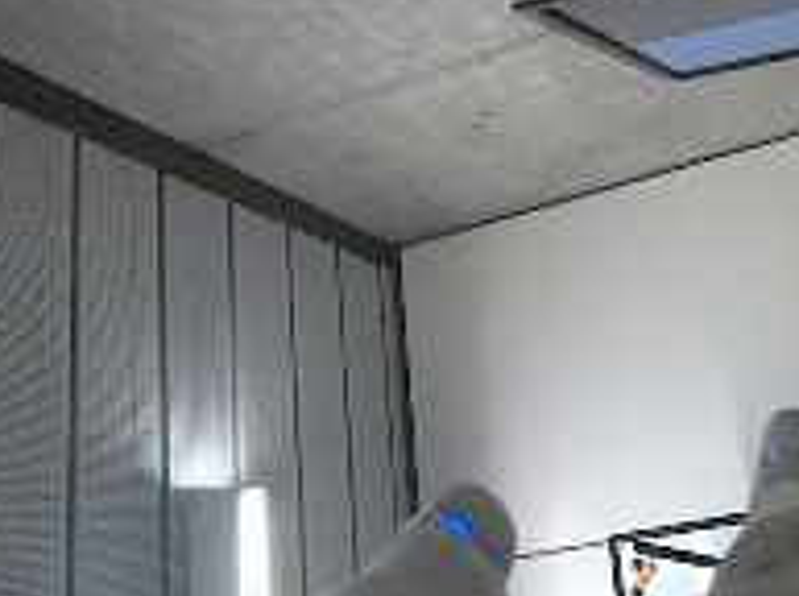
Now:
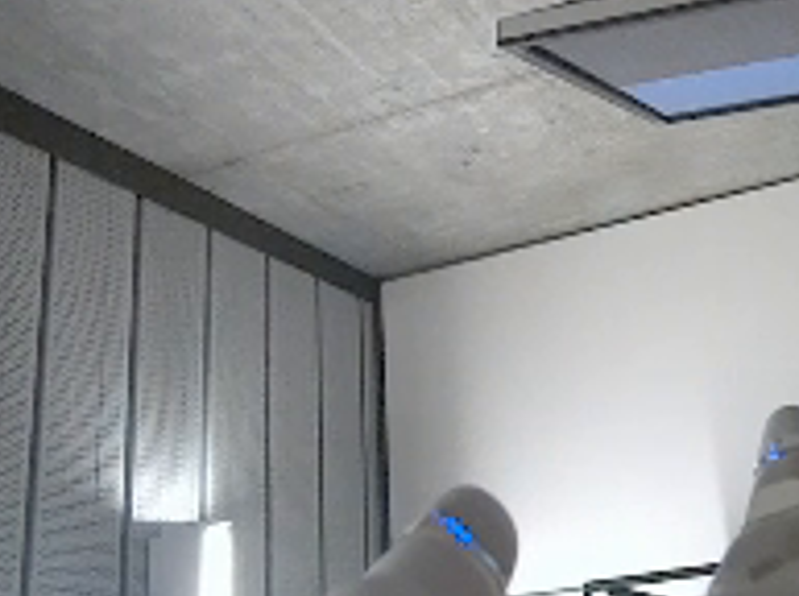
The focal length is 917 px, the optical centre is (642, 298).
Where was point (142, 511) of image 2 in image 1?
[179, 479]
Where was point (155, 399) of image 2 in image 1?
[186, 370]
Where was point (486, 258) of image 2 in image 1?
[504, 221]
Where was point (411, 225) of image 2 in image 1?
[428, 191]
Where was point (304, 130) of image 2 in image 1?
[319, 99]
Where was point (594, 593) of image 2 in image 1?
[618, 547]
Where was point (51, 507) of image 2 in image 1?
[92, 476]
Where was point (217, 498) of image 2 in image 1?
[250, 466]
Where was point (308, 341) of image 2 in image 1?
[331, 309]
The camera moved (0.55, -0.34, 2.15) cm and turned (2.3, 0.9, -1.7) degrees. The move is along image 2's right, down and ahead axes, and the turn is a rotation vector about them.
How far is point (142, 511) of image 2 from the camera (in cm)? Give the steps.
Same point in image 1: (179, 479)
Lens distortion: small, but non-square pixels can throw off triangulation
Depth ≈ 177.3 cm
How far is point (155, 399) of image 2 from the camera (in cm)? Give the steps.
Same point in image 1: (186, 370)
Lens distortion: small, but non-square pixels can throw off triangulation
Depth ≈ 185.0 cm
